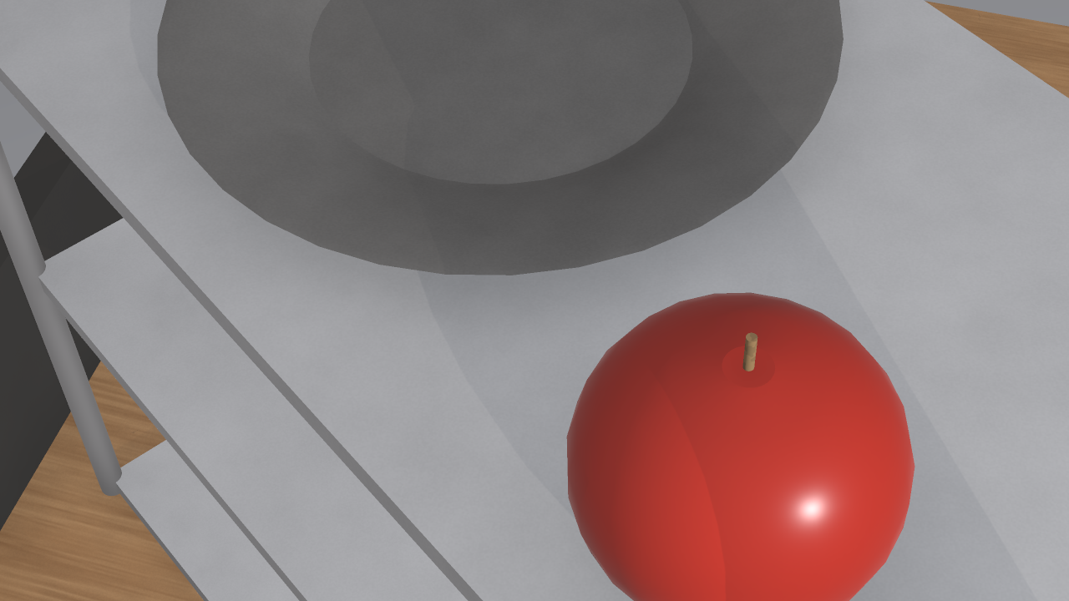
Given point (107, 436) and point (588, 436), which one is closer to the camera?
point (588, 436)

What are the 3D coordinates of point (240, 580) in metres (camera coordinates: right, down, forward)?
(-0.129, 0.123, 0.768)

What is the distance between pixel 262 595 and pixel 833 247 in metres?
0.364

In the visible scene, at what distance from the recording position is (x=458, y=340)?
479 millimetres

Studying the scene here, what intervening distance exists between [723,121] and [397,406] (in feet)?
0.436

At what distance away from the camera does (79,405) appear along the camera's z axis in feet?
2.478

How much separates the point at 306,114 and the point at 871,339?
7.15 inches

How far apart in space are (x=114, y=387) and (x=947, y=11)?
1.687ft

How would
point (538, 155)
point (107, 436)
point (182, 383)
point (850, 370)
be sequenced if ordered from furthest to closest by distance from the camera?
point (107, 436) → point (182, 383) → point (538, 155) → point (850, 370)

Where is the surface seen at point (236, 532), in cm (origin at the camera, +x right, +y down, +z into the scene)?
(-13.3, 10.4, 78.4)

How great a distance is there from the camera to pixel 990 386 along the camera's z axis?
18.29 inches

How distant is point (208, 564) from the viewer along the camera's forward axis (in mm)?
774

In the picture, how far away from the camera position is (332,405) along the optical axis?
0.466 m

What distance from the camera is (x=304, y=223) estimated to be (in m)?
0.488

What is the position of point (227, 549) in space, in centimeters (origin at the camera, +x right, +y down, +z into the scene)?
(-13.7, 11.1, 77.9)

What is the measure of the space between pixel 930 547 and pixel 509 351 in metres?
0.123

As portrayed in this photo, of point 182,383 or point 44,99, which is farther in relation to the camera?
point 182,383

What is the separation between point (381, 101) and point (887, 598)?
218 millimetres

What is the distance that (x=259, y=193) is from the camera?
1.628 feet

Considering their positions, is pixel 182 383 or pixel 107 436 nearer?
pixel 182 383

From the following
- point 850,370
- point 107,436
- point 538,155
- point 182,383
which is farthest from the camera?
point 107,436

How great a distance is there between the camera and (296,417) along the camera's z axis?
25.36 inches

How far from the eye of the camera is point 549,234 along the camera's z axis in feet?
1.594
